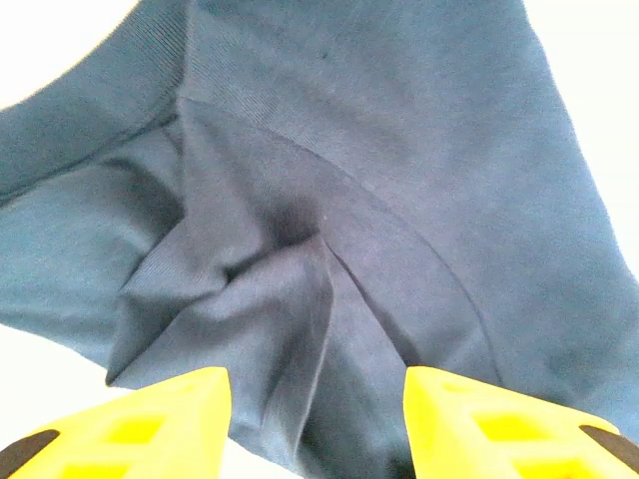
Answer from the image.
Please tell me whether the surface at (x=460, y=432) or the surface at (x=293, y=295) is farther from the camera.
Of the surface at (x=460, y=432) and the surface at (x=293, y=295), the more remote from the camera is the surface at (x=293, y=295).
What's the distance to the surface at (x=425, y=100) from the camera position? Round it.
The distance between the camera and the surface at (x=425, y=100) comes out to 14 cm.
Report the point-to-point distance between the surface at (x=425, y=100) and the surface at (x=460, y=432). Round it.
Straight-line distance, the surface at (x=425, y=100) to the surface at (x=460, y=432): 12 cm.
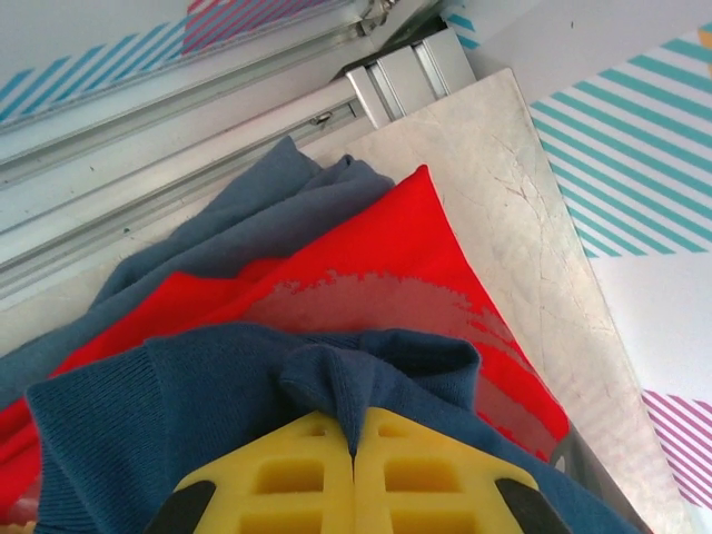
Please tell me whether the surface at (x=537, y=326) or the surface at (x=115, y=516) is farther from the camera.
Of the surface at (x=537, y=326) and the surface at (x=115, y=516), the more remote from the camera is the surface at (x=537, y=326).
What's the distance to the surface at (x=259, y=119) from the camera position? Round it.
The distance between the camera and the surface at (x=259, y=119) comes out to 18 cm.
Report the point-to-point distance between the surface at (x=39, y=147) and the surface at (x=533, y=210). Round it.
Straight-line distance, the surface at (x=39, y=147) to the surface at (x=533, y=210): 22 cm.
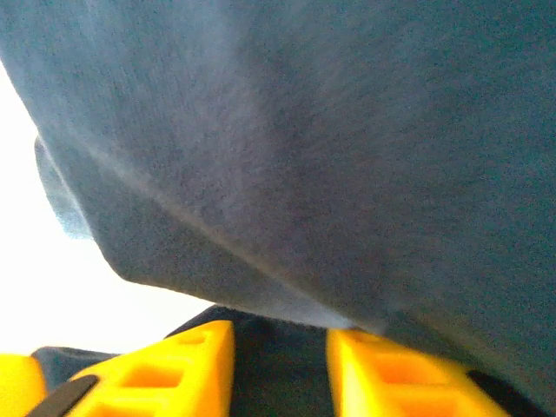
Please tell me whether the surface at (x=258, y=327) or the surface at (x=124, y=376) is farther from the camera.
Of the surface at (x=258, y=327) and the surface at (x=124, y=376), the more remote from the camera is the surface at (x=258, y=327).
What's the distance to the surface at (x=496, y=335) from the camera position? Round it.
The distance between the camera and the surface at (x=496, y=335) comes out to 6 cm.
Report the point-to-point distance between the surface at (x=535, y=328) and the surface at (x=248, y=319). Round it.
Straight-line distance, the surface at (x=535, y=328) to the surface at (x=248, y=319): 7 cm.
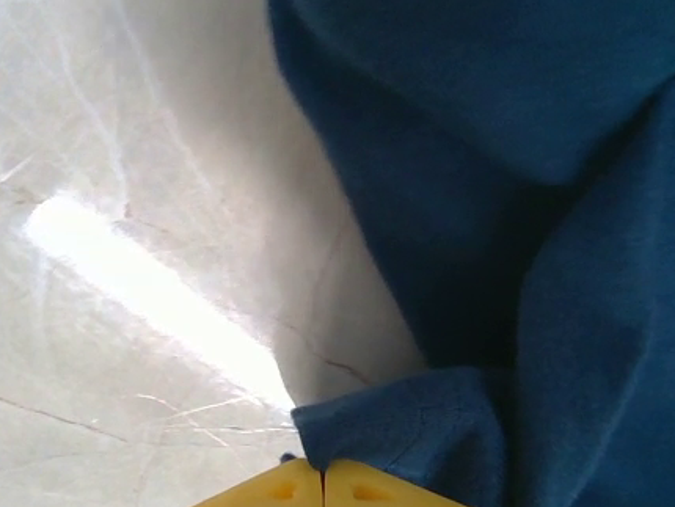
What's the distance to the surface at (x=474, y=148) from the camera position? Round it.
The distance between the camera and the surface at (x=474, y=148) comes out to 12 cm.
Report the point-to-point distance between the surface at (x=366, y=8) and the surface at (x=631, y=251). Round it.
Straight-line distance, the surface at (x=366, y=8) to the surface at (x=631, y=251): 7 cm.
